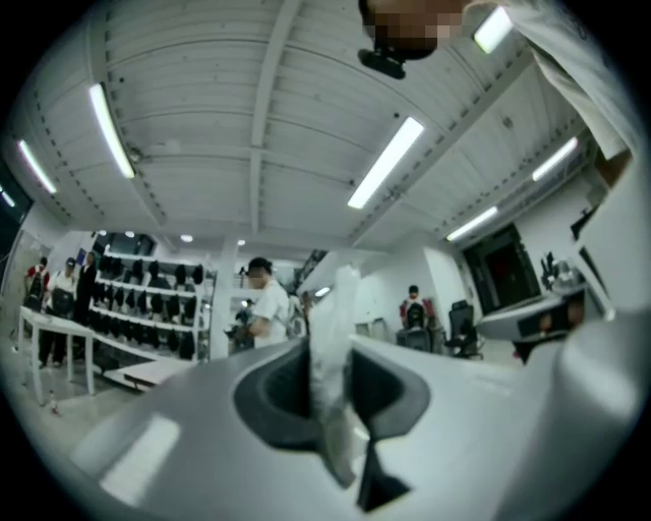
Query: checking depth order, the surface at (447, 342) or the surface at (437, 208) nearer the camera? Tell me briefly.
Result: Closer: the surface at (447, 342)
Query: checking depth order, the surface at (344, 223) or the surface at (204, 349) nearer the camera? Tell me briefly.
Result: Closer: the surface at (204, 349)
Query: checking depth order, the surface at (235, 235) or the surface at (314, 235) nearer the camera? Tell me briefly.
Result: Closer: the surface at (235, 235)
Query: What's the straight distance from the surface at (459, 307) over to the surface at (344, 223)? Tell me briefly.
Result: Close to 2.73 m.
